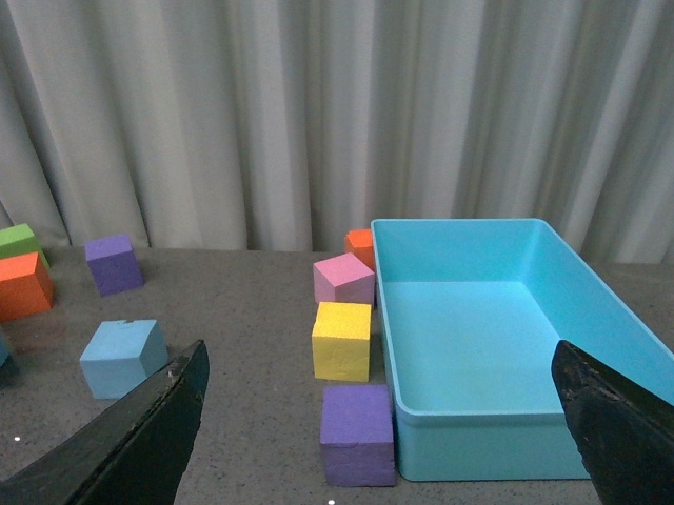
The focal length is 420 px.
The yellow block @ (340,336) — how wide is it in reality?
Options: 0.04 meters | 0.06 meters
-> 0.06 meters
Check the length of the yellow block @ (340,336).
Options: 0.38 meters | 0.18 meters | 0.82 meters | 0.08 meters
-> 0.08 meters
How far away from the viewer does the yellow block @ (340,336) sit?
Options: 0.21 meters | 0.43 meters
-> 0.43 meters
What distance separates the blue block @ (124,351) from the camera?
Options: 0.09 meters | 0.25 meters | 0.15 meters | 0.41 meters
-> 0.41 meters
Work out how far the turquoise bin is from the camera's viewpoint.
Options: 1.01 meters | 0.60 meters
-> 0.60 meters
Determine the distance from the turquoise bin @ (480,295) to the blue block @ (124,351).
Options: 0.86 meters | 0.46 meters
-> 0.46 meters
